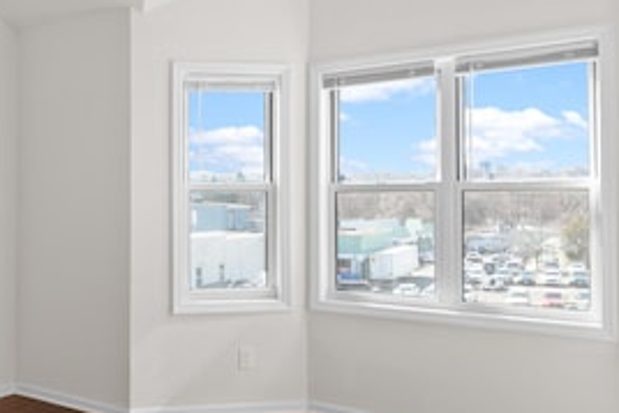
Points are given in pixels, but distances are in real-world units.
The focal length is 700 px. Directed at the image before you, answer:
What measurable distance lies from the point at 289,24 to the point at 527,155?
1.51m

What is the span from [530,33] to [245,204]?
178 cm

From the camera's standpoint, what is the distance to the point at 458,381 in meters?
3.84

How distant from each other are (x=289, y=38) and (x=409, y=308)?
1.70 m

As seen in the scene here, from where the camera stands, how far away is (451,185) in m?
3.94

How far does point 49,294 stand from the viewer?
4225 mm

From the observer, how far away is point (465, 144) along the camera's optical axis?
3.92m

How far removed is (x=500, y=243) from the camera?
12.7ft

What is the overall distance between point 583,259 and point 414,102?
1172 millimetres

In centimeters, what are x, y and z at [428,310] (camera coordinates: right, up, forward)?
(61, -55, 392)

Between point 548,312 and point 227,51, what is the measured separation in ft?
7.21

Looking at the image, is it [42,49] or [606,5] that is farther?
[42,49]

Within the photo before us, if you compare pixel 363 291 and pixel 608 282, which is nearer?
pixel 608 282

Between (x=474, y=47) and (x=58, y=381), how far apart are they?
310 centimetres

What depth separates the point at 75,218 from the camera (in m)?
4.11

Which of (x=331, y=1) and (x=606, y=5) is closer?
(x=606, y=5)

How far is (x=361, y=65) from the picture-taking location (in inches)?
159

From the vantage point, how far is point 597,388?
3.57 meters

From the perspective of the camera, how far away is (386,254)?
4128mm

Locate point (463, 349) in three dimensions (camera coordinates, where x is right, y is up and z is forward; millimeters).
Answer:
(761, -736, 3827)

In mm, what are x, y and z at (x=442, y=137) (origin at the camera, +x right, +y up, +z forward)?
(689, 380, 3955)
